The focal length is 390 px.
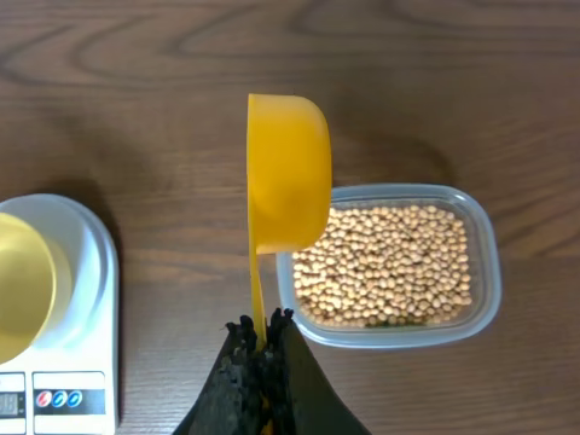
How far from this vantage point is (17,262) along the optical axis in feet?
1.062

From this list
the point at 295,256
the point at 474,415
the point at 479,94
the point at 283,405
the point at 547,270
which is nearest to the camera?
the point at 283,405

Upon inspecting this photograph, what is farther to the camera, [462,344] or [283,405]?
[462,344]

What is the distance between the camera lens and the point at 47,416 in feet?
1.066

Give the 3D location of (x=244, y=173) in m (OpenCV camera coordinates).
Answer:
(-0.045, -0.043, 0.384)

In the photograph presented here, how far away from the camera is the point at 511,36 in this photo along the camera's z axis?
41.5cm

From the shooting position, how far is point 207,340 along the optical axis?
0.357 m

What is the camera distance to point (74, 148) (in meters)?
0.384

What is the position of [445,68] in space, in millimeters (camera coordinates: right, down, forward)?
(155, -150, 408)

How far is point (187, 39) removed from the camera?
407 millimetres

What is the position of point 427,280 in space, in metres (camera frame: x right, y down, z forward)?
(0.107, 0.050, 0.319)

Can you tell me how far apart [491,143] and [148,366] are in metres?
0.388

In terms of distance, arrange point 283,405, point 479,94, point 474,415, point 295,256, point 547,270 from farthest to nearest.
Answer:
point 479,94, point 547,270, point 474,415, point 295,256, point 283,405

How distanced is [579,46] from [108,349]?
53.7cm

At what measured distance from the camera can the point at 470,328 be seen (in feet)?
0.960

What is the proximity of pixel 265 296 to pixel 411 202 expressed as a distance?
153mm

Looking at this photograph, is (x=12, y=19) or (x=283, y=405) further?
(x=12, y=19)

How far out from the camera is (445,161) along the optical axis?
1.282ft

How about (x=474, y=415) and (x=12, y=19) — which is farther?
(x=12, y=19)

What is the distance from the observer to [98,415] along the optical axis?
0.326 meters

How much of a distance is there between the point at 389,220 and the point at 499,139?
160mm

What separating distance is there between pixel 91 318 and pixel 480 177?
38.2 centimetres

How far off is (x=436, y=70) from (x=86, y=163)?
1.205ft
